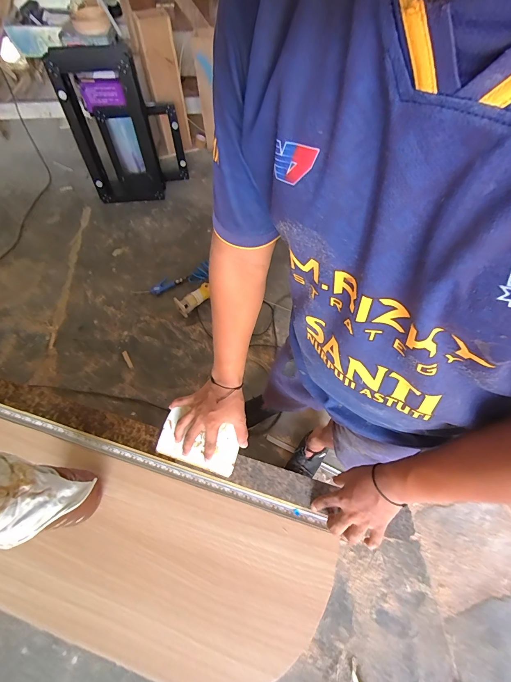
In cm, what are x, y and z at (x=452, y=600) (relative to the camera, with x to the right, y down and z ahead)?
(65.7, 86.5, 100.3)

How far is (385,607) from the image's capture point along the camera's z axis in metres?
0.991

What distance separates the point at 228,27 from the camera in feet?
0.695

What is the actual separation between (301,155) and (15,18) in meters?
2.524

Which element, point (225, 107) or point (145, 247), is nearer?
point (225, 107)

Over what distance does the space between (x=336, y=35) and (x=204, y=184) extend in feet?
6.802

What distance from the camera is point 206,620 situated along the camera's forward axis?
0.453m

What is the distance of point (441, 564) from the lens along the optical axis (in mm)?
1052

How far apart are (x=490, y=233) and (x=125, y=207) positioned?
217.1cm

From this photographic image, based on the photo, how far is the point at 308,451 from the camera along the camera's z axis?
1.124 m

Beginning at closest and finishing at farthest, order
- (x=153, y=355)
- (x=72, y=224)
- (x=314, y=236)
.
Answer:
(x=314, y=236) < (x=153, y=355) < (x=72, y=224)

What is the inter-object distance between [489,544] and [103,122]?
8.952ft

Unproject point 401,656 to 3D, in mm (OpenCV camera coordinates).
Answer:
(459, 993, 946)

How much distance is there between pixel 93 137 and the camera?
1.761 m

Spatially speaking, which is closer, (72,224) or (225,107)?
(225,107)

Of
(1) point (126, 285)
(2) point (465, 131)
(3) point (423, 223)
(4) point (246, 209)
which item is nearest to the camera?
(2) point (465, 131)

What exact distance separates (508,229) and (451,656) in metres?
1.393

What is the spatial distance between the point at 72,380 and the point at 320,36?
1.454 metres

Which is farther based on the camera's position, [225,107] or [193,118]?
[193,118]

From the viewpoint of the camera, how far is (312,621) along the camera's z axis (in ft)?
1.466

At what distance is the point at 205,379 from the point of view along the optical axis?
53.37 inches

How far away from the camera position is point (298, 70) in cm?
18.5

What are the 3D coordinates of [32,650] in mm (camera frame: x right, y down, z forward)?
(-701, 971, 942)
